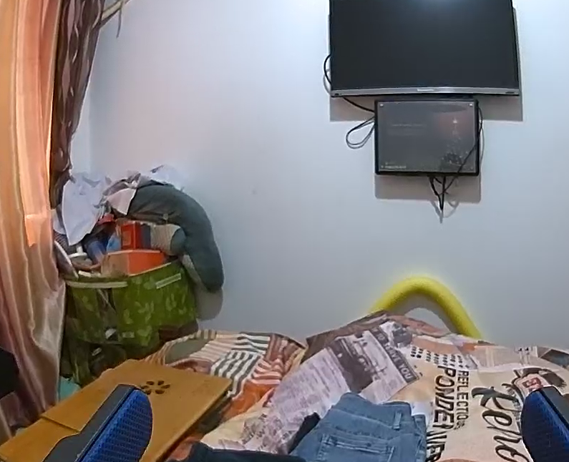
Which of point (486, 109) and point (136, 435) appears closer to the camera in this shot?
point (136, 435)

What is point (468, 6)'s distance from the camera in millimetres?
1337

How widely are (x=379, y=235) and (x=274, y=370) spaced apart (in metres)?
0.752

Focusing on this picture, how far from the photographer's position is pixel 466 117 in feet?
4.641

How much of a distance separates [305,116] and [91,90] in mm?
1191

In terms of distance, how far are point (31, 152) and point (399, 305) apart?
1.656 metres

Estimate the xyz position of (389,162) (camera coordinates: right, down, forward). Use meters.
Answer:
(0.372, -0.248, 1.541)

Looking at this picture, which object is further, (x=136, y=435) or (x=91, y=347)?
(x=91, y=347)

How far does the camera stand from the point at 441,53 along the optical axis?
1402 millimetres

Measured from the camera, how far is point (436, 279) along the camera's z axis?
1.607 m

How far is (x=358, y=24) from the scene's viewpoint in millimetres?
1496

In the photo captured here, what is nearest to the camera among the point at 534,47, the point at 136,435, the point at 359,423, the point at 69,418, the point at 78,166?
the point at 136,435

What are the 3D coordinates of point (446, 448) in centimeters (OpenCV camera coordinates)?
(23.9, 32.8, 57.8)

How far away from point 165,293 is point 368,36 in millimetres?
1256

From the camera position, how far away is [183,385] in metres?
0.958

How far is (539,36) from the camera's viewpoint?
1.307 metres

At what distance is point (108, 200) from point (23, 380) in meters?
0.858

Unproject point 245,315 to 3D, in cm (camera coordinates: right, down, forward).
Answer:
(-17.4, 37.0, 192.2)

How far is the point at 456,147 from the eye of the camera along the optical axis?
1443mm

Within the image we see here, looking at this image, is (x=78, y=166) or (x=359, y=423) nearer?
(x=359, y=423)

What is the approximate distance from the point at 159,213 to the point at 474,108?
127.6 cm

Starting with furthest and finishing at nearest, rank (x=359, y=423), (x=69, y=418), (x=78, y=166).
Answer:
(x=78, y=166)
(x=69, y=418)
(x=359, y=423)

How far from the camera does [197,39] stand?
181.2 centimetres
